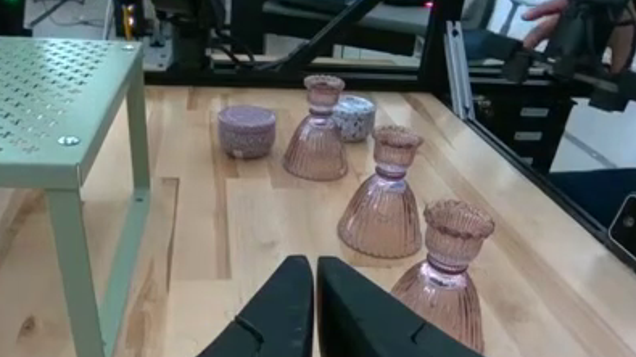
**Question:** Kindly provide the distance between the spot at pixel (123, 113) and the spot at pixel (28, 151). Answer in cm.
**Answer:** About 36.1 cm

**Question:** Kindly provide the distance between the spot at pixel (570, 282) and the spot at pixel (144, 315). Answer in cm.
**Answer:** About 32.4 cm

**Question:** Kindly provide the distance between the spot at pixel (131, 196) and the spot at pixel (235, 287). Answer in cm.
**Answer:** About 15.2 cm

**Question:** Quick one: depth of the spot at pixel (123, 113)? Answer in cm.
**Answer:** About 56.7 cm

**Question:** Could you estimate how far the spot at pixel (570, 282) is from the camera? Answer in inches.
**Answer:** About 16.7 in

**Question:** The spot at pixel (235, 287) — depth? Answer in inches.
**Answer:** About 14.1 in

